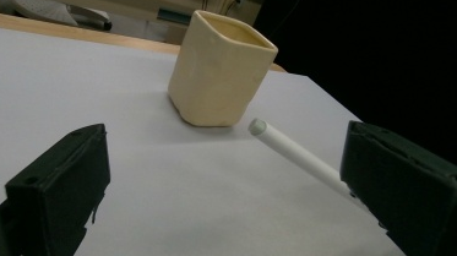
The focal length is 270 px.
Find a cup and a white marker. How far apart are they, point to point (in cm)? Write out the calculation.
Cup: at (227, 54), depth ≈ 24.9 cm
White marker: at (265, 132), depth ≈ 17.6 cm
Difference across the image ≈ 7.2 cm
Depth difference = 24.9 - 17.6 = 7.3 cm
Distance = sqrt(difference across the image^2 + depth difference^2) = sqrt(7.2^2 + 7.3^2) = 10.3 cm
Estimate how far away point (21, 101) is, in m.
0.24
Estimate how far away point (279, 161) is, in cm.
31.6
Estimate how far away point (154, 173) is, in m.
0.23
